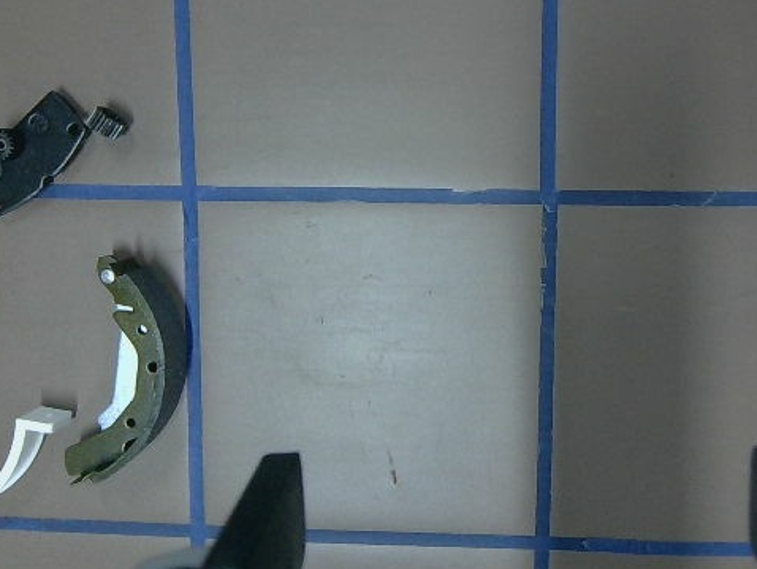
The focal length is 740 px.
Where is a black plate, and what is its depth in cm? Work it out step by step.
Pixel: (26, 149)
Edges: (22, 119), (61, 173)
Size in pixels = √((61 − 22)² + (173 − 119)²) = 67 px
Physical size ≈ 4.2 cm
Depth = focal length × physical size ÷ size in pixels = 740 × 4.2 ÷ 67 = 46.4 cm
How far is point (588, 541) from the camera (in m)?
0.510
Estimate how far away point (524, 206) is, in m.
0.480
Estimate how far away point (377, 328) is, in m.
0.496
